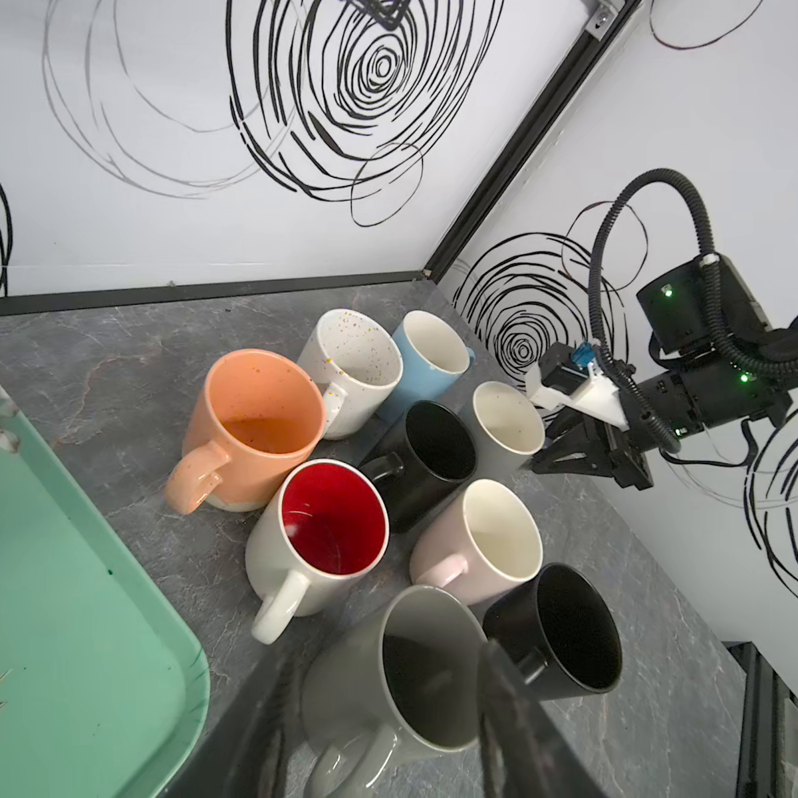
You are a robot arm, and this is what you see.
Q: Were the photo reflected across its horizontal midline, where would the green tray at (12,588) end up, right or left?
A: left
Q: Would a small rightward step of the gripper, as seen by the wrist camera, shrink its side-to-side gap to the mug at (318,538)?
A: no
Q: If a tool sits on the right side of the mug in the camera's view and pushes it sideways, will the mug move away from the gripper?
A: yes
